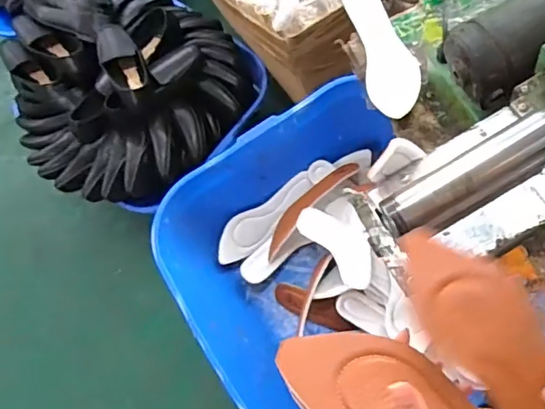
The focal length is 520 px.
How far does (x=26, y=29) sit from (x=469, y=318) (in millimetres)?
1406

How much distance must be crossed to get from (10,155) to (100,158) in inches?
18.78

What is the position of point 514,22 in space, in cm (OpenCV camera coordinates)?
(26.4, -19.7, 52.5)

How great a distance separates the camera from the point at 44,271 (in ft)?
5.069

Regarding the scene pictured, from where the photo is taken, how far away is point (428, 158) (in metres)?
0.490

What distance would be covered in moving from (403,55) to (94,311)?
3.737 feet

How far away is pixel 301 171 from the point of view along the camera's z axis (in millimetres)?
1031

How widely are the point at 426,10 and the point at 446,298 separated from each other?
0.554 meters

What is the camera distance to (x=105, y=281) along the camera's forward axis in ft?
4.984

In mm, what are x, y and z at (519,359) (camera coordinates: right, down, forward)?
(185, 116, 356)

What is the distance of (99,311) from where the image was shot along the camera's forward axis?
1.530 m

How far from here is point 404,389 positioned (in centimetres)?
32.4

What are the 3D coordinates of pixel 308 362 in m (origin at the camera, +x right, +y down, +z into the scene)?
(0.029, 0.113, 0.371)

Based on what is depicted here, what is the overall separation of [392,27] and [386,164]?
0.384 meters

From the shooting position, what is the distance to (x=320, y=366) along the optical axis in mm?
369

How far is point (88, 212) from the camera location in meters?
1.523

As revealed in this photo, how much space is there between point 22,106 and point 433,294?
1372mm

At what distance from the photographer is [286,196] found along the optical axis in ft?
3.408
